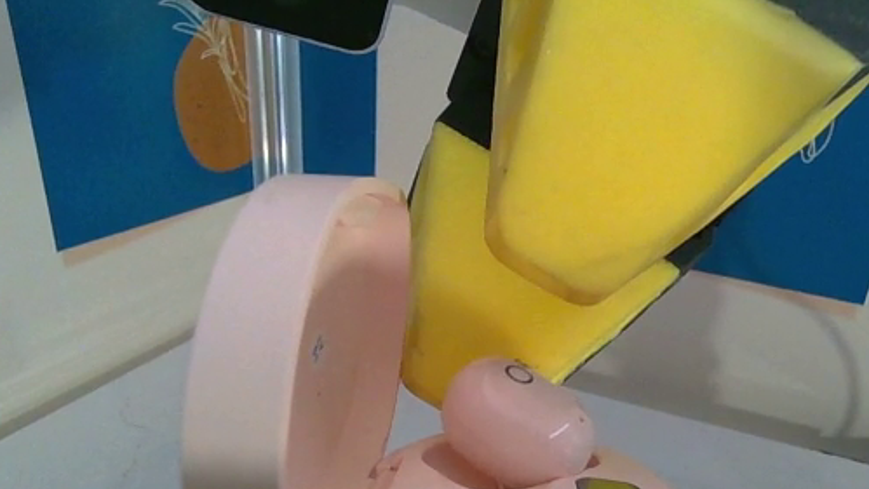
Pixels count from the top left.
1. Would you say the tiny pale pink plastic earbud at <514, 425> or the lid at <295, 369> is farther from the camera? Format: JSON
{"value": "tiny pale pink plastic earbud"}
